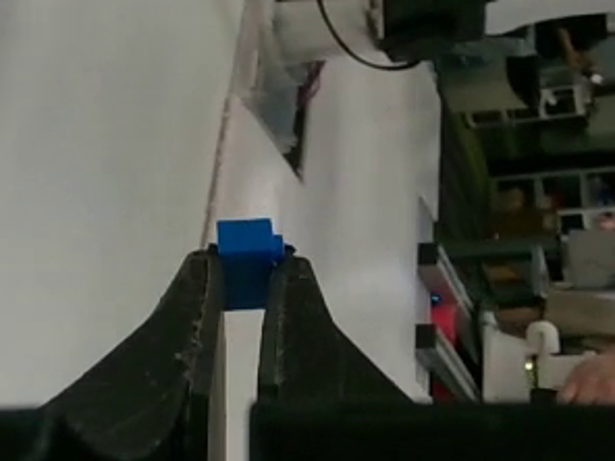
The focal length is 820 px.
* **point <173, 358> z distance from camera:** 0.10 metres
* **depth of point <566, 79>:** 3.65 metres
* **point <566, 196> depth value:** 3.88 metres
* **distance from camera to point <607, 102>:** 3.78 metres
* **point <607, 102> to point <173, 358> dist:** 3.99 metres
